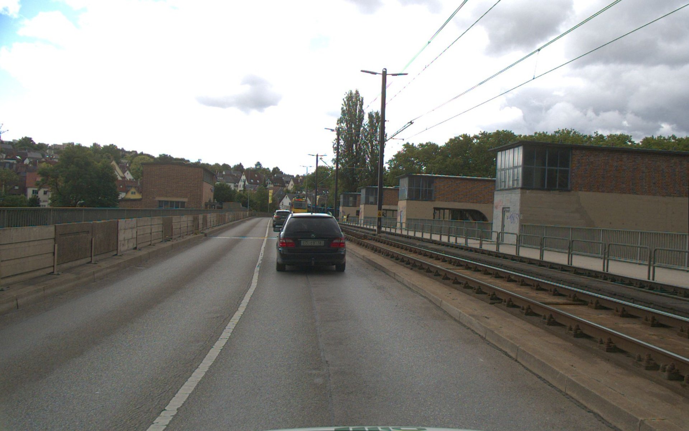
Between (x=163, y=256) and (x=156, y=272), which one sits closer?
(x=156, y=272)

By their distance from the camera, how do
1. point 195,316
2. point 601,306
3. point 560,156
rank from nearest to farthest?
point 195,316
point 601,306
point 560,156

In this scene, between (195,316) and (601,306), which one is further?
(601,306)

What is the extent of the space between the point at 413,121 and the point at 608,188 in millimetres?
11673

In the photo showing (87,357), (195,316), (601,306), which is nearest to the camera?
(87,357)

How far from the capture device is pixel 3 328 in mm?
7481

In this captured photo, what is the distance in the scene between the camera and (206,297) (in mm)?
10243

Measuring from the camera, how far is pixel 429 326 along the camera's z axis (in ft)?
26.2

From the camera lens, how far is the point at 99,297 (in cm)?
1006

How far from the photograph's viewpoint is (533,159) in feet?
112

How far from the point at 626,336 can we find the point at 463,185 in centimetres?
5404

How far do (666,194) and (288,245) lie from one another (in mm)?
27296

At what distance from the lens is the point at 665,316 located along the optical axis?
26.5 ft

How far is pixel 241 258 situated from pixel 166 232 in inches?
211

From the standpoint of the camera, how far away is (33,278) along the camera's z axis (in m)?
10.2

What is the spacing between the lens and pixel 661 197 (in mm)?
32776

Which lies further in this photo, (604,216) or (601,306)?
(604,216)

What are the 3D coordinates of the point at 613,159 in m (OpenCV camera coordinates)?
(14.72, -2.80, 32.40)

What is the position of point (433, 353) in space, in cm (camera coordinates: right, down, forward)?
(93, 151, 650)

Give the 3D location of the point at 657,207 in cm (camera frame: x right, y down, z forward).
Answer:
(1735, -22, 3271)

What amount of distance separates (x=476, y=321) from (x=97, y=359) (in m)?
4.68

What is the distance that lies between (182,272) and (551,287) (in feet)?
27.6

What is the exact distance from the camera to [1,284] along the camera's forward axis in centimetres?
903
